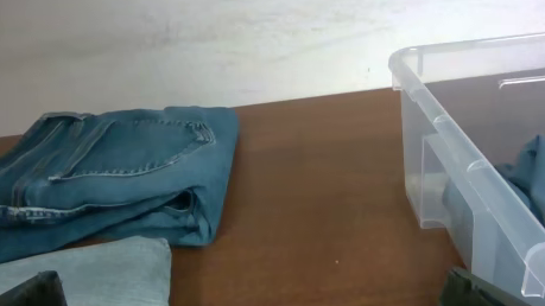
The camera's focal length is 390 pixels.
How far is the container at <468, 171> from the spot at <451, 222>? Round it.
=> 14 cm
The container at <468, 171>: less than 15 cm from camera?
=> no
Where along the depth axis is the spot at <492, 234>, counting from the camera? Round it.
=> 18 cm
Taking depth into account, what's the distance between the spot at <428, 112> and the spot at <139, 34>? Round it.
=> 46 cm
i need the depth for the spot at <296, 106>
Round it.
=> 60 cm
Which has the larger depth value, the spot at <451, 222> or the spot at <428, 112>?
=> the spot at <451, 222>
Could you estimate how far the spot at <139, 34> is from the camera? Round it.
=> 57 cm
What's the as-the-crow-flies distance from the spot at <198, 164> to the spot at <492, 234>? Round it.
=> 27 cm
